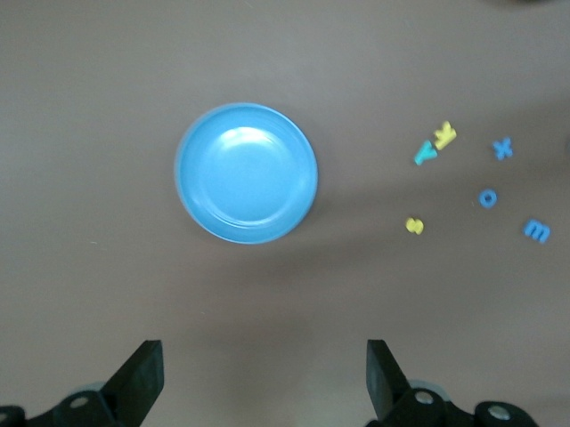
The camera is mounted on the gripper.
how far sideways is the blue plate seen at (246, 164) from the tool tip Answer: Left: 5.1 cm
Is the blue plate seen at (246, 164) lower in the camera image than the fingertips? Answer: No
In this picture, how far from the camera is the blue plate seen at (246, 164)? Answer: About 50.2 cm
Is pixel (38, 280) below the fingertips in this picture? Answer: No
